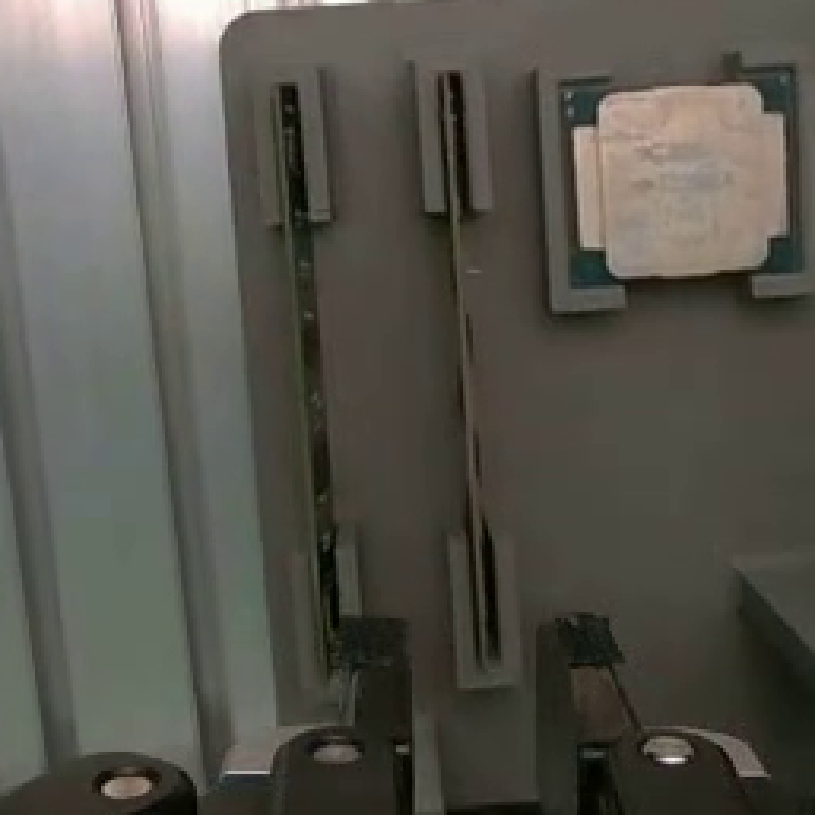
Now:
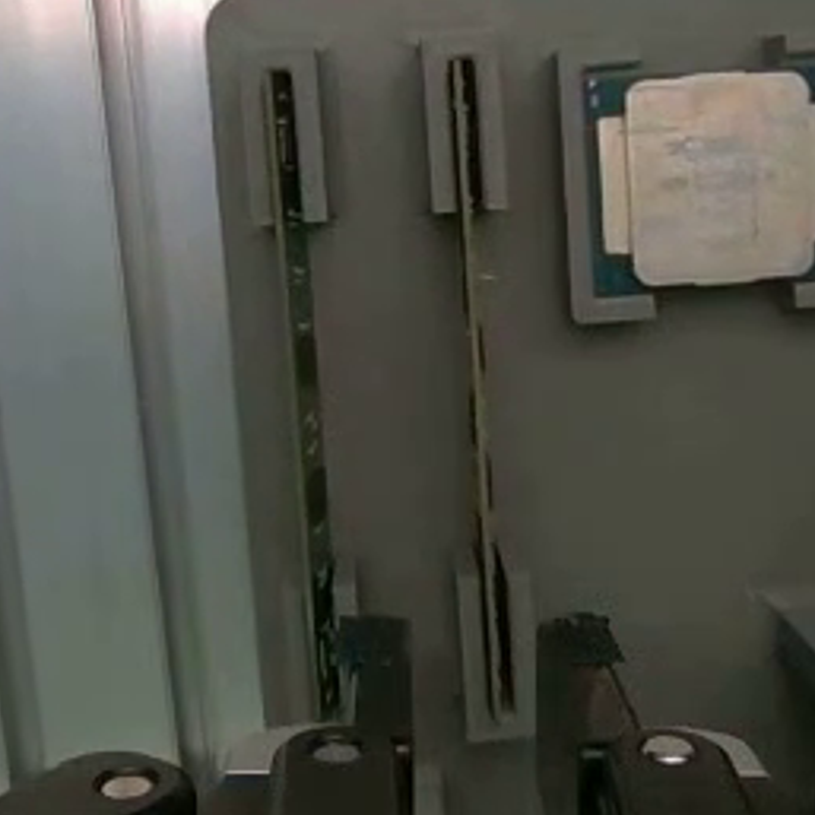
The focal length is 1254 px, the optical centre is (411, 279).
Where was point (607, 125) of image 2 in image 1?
[581, 133]
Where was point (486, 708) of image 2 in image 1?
[474, 658]
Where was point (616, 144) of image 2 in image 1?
[590, 150]
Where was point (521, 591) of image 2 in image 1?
[506, 555]
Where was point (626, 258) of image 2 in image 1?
[599, 253]
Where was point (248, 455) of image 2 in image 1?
[259, 432]
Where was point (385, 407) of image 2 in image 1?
[383, 388]
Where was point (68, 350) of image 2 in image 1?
[95, 338]
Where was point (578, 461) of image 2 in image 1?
[558, 437]
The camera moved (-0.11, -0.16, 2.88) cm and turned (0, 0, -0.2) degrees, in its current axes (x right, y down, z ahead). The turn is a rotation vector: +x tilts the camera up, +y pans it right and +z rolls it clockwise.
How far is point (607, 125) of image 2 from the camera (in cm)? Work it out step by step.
Same point in image 1: (581, 133)
Lens distortion: small
With the camera's turn undone = (581, 133) rotated by (0, 0, 0.2) degrees = (582, 134)
Disparity in x = 582 - 607 = -25 px
Pixels from centre = 582 - 411 = 171 px
Depth = (focal length * move right - pixels from centre * move ahead) / disparity = (1254 * (-0.11) - 171 * 2.88) / (-25) = (-137.94 - 492.48) / (-25) = -630.42 / (-25) = 25.2 cm
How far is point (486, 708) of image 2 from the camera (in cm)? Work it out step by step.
Same point in image 1: (474, 658)
Lens distortion: small
With the camera's turn undone = (474, 658) rotated by (0, 0, 0.2) degrees = (473, 658)
Disparity in y = 658 - 708 = -50 px
Pixels from centre = 658 - 279 = 379 px
Depth = (focal length * move down - pixels from centre * move ahead) / disparity = (1254 * (-0.16) - 379 * 2.88) / (-50) = (-200.64 - 1091.52) / (-50) = -1292.16 / (-50) = 25.8 cm
